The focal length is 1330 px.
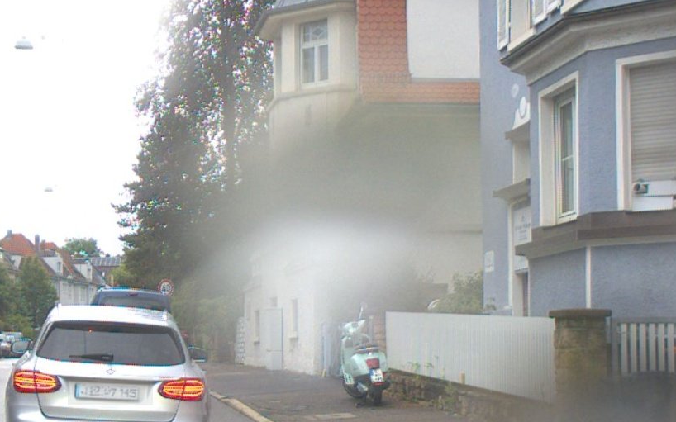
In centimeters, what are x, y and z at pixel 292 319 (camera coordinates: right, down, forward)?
(-106, 239, 3086)

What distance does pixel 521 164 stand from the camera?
71.3ft

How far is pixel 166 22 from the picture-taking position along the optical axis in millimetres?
40338

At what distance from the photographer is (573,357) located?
45.3ft

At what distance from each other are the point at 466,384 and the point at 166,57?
77.4 feet

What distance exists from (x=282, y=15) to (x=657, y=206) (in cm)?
1833

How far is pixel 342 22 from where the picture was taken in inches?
1270

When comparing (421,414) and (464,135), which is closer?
(421,414)

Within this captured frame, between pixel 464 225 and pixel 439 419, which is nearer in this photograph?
pixel 439 419

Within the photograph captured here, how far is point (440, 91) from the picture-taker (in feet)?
96.1

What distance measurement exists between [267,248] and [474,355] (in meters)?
17.1

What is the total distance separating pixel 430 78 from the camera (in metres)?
29.6

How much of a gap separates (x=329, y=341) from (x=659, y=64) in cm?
1260

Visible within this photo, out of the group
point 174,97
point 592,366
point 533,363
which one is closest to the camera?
point 592,366

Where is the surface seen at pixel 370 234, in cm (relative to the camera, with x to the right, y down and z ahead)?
(69, 50, 2890)

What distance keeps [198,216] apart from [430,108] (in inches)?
549

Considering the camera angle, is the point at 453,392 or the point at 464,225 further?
the point at 464,225

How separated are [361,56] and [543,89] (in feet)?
39.3

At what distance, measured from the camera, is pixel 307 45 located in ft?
108

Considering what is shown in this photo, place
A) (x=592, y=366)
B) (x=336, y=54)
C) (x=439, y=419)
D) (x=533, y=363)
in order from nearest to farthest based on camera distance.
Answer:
(x=592, y=366) < (x=533, y=363) < (x=439, y=419) < (x=336, y=54)

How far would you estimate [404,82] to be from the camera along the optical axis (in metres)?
29.3

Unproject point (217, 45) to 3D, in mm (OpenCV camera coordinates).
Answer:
(-3715, -4862, 41332)

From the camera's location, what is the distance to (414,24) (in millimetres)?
29665
